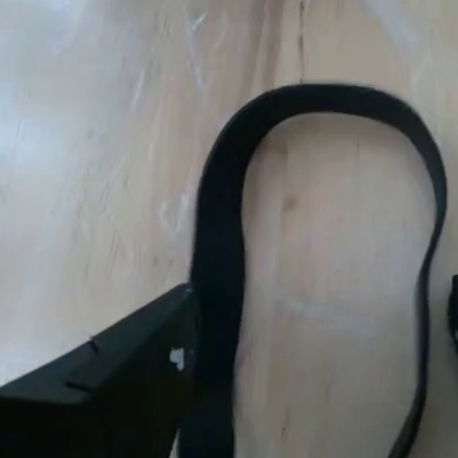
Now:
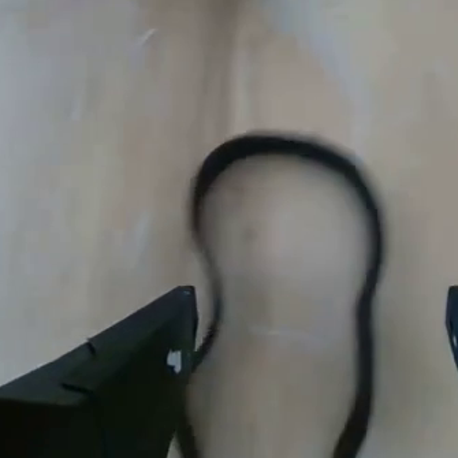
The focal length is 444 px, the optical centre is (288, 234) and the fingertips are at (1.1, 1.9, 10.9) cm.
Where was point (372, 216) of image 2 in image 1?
[436, 174]
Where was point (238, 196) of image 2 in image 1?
[281, 163]
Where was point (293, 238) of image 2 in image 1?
[338, 205]
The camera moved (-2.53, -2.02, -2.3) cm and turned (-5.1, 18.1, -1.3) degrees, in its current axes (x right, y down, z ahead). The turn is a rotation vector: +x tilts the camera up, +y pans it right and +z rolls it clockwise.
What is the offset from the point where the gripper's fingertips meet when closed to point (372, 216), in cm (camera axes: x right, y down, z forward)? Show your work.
In image 1: (436, 174)
Lens distortion: small
Without the rotation = (436, 174) rotated by (5.1, -18.1, 1.3) degrees = (293, 139)
Shift in x = 293 - 372 = -79 px
Pixels from centre = 293 - 288 = 5 px
Depth = (focal length * move right - pixels from centre * move ahead) / shift = (444 * (-2.53) - 5 * (-2.3)) / (-79) = (-1123.32 - (-11.5)) / (-79) = -1111.82 / (-79) = 14.1 cm
Right of the camera = (x - centre x) * depth / focal length = (372 - 288) * 14.1 / 444 = 2.7 cm
Down from the camera = (y - centre y) * depth / focal length = (216 - 234) * 14.1 / 444 = -0.6 cm
Offset = (right, down, depth) - fingertips = (2.7, -0.6, 14.1) - (1.1, 1.9, 10.9) = (1.6, -2.5, 3.2) cm
Between the fingers? no
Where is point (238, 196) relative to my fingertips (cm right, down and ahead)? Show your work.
In image 1: (281, 163)
Lens distortion: small
Without the rotation = (281, 163) rotated by (5.1, -18.1, 1.3) degrees = (136, 114)
Shift in x = 136 - 238 = -102 px
Pixels from centre = 136 - 288 = -152 px
Depth = (focal length * move right - pixels from centre * move ahead) / shift = (444 * (-2.53) - (-152) * (-2.3)) / (-102) = (-1123.32 - 349.6) / (-102) = -1472.92 / (-102) = 14.4 cm
Right of the camera = (x - centre x) * depth / focal length = (238 - 288) * 14.4 / 444 = -1.6 cm
Down from the camera = (y - centre y) * depth / focal length = (196 - 234) * 14.4 / 444 = -1.2 cm
Offset = (right, down, depth) - fingertips = (-1.6, -1.2, 14.4) - (1.1, 1.9, 10.9) = (-2.7, -3.1, 3.5) cm
Between the fingers? no
